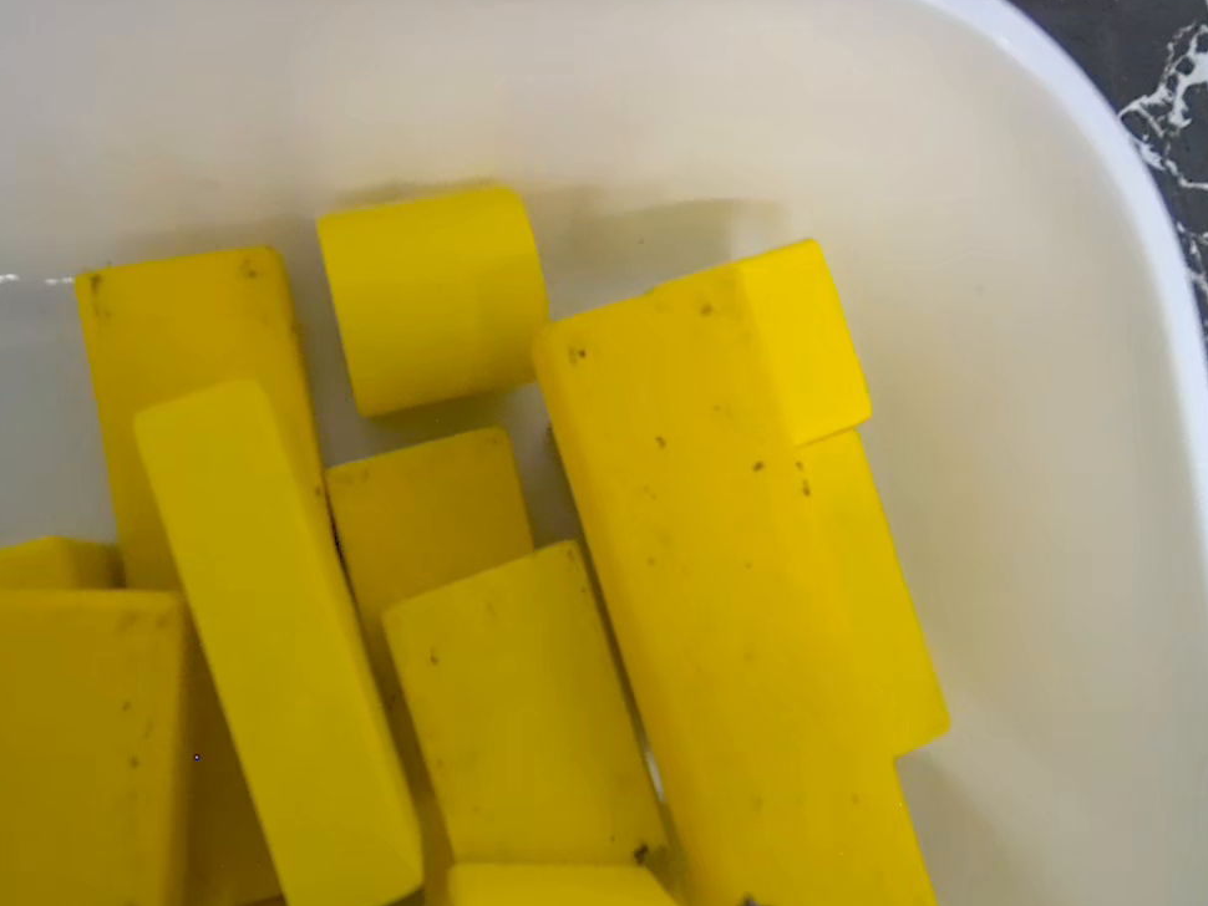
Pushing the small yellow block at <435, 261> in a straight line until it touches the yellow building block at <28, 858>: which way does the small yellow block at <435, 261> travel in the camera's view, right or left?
left
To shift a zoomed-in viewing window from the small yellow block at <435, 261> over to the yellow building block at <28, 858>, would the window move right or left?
left
